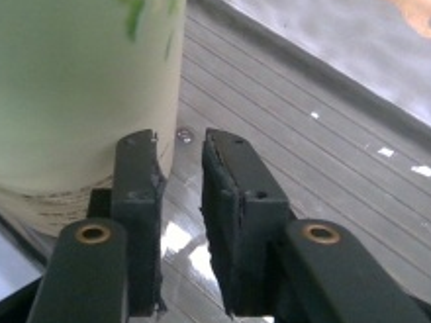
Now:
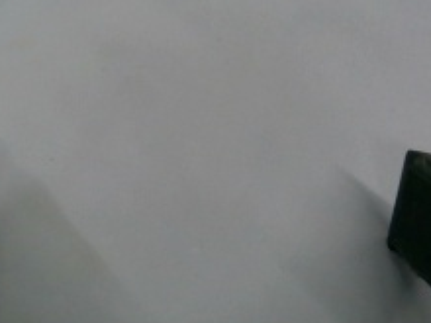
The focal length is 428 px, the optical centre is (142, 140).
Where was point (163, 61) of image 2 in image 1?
out of view
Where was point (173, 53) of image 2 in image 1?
out of view
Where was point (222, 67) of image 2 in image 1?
out of view
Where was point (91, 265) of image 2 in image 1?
out of view
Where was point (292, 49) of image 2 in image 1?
out of view
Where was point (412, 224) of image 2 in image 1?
on the gripper
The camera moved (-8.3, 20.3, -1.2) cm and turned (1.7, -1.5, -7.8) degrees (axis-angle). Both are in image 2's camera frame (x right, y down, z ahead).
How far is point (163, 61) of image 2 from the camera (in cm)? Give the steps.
In image 1: out of view, so can't triangulate
Depth ~ 11.8 cm
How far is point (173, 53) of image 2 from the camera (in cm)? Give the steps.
In image 1: out of view, so can't triangulate
Depth ~ 11.9 cm
